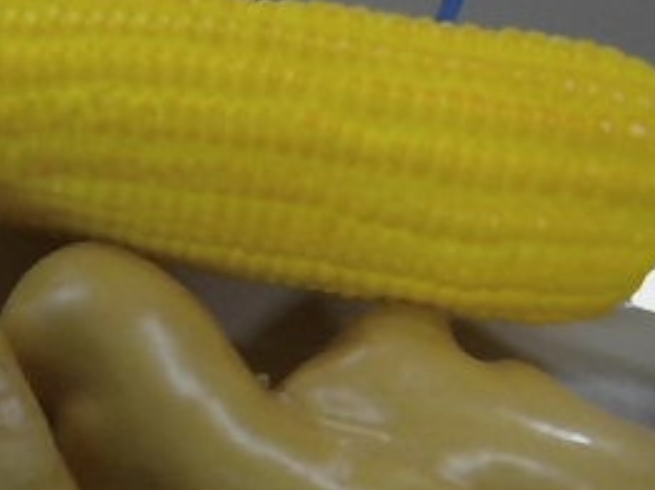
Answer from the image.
How far does the point at x=151, y=188 lie from the point of view of this shot? Measure in inches. 8.3 inches
Estimate, in the real 3D scene, the distance from the point at x=516, y=11 to the point at x=118, y=61. Measure in inches. 16.9 inches
The point at x=118, y=61 is how far from the camera? Measure in inches. 8.1 inches
Estimate the distance from the camera to the point at x=306, y=123. Measure in inches. 8.2 inches
